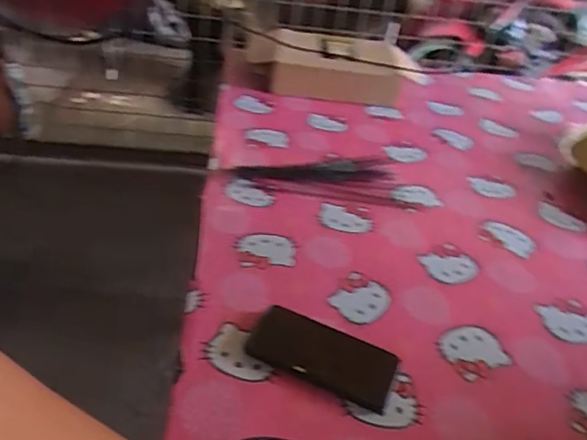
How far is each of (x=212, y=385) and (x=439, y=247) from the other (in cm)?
41.1

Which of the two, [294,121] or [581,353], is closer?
[581,353]

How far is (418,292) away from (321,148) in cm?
38.3

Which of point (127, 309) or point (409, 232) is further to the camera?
point (127, 309)

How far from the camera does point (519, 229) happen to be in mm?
895

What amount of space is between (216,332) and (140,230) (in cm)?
95.7

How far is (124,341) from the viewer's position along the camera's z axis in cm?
170.3

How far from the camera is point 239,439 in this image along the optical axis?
53.5cm

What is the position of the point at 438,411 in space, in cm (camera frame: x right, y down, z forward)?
(15.2, 20.2, 59.1)

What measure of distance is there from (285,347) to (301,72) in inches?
27.96

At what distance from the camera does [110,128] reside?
1.653 m

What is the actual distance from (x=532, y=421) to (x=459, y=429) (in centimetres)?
8.5

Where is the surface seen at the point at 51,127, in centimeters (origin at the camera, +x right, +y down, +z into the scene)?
(-72.5, -27.8, 166.6)

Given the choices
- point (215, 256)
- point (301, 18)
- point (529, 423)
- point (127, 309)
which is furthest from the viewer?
point (127, 309)

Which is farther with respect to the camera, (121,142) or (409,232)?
(121,142)

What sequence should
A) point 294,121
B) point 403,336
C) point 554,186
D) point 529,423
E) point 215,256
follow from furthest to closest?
point 294,121
point 554,186
point 215,256
point 403,336
point 529,423

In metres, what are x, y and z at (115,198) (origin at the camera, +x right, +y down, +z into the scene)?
(-0.488, -0.061, 1.529)

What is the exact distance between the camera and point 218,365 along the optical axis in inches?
23.83

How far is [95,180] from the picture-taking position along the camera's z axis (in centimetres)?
154.3

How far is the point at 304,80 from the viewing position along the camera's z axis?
1180 mm

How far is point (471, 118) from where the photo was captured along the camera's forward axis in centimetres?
123.6

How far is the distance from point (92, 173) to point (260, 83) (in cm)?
58.5

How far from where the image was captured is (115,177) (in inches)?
60.54
